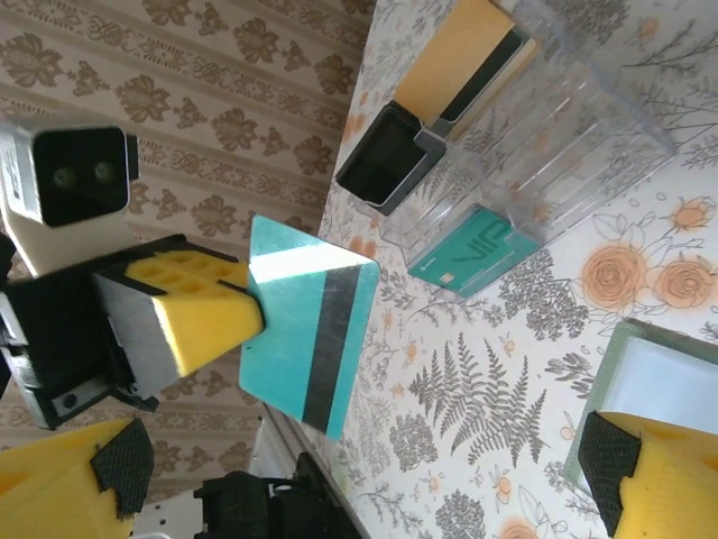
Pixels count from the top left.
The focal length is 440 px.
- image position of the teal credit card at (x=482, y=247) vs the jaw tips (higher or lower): higher
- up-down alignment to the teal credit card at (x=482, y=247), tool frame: 5.4 centimetres down
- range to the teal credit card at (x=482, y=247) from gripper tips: 26.0 centimetres
